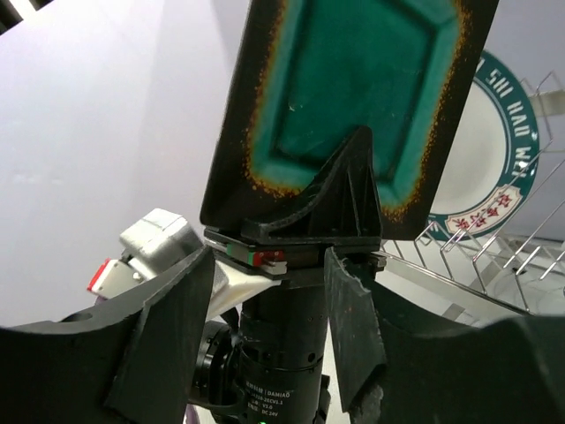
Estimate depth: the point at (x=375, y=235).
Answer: Along the camera's viewing axis, the point at (x=375, y=235) is 23 cm out.
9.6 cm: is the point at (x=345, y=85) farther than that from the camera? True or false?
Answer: True
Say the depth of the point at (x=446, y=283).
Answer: The point at (x=446, y=283) sits 25 cm from the camera.
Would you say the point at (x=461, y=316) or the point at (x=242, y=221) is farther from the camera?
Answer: Looking at the point at (x=461, y=316) and the point at (x=242, y=221), the one further back is the point at (x=461, y=316).
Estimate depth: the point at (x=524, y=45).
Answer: The distance from the camera to the point at (x=524, y=45) is 41 cm.
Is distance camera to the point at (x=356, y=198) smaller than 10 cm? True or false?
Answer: False
